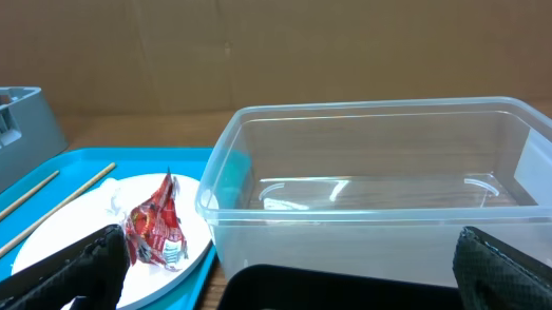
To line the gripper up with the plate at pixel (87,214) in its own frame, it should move 22.6 centimeters to the left and 18.2 centimeters down.
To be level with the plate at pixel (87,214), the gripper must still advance 22.5 centimeters.
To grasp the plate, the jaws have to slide left.
